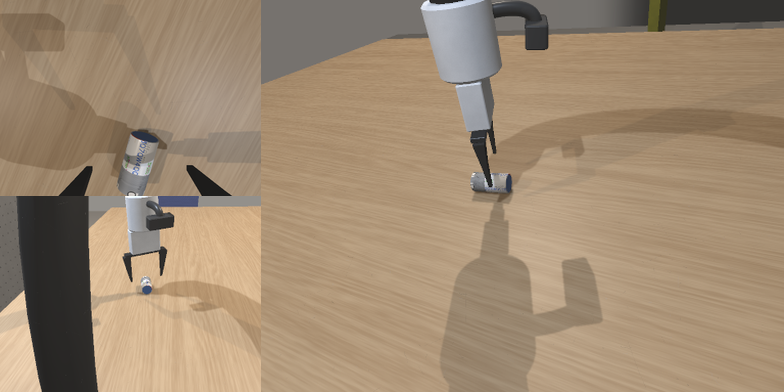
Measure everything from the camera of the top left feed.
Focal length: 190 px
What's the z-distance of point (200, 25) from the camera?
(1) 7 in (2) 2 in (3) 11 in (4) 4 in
1

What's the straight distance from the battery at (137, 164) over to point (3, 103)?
5 in.

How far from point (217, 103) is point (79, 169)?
6 in.

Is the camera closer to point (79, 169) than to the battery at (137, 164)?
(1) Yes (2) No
2

